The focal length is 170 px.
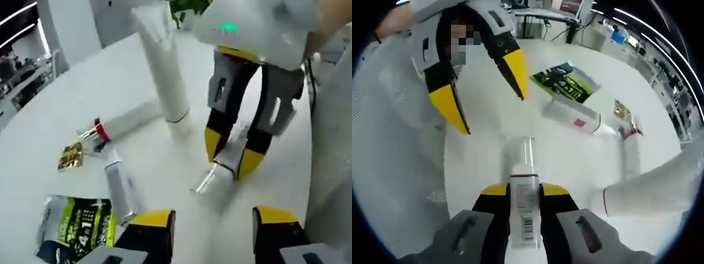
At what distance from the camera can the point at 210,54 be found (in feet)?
1.69

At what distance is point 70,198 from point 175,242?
177 mm

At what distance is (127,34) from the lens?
9.396 feet

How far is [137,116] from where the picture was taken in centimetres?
29.5

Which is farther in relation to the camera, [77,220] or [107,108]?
[107,108]

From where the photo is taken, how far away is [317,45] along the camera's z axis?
10.5 cm

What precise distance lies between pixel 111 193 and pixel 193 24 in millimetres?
996

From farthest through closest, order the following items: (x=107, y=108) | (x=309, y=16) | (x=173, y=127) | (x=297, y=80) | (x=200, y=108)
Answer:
(x=107, y=108)
(x=200, y=108)
(x=173, y=127)
(x=297, y=80)
(x=309, y=16)

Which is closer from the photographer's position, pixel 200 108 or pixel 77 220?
pixel 77 220

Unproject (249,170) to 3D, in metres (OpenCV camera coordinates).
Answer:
(0.075, 0.040, 0.164)

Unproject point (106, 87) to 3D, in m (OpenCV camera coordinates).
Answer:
(-0.216, -0.135, 0.492)

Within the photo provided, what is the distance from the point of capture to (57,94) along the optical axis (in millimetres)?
606

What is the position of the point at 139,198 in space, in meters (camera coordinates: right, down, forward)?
(-0.048, 0.084, 0.205)

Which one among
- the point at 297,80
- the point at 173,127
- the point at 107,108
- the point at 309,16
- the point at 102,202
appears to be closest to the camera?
the point at 309,16

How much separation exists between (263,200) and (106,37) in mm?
3923

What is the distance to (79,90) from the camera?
1.791ft

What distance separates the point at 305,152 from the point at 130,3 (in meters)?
3.31

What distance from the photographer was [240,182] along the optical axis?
0.19 m

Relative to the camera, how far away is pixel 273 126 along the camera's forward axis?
5.42 inches

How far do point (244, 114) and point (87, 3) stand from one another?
3.18 meters

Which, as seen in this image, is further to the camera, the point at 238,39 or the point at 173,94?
the point at 173,94

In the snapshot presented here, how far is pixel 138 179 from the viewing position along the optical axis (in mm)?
228

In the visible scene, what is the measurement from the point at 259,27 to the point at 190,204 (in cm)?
18.2
